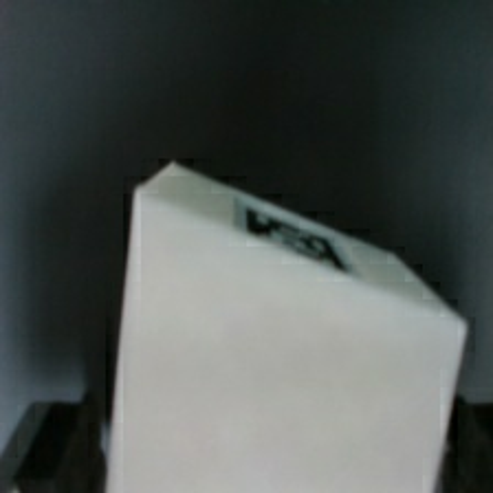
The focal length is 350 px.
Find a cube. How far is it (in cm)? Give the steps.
Location: (265, 331)
Opposite edges: (122, 326), (460, 359)
Apparent size = sqrt((460 - 122)**2 + (359 - 326)**2) = 340 px
True size ~ 6.1 cm
Depth = focal length * true size / apparent size = 350 * 6.1 / 340 = 6.3 cm
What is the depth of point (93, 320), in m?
0.09
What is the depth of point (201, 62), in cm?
8.6
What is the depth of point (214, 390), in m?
0.06
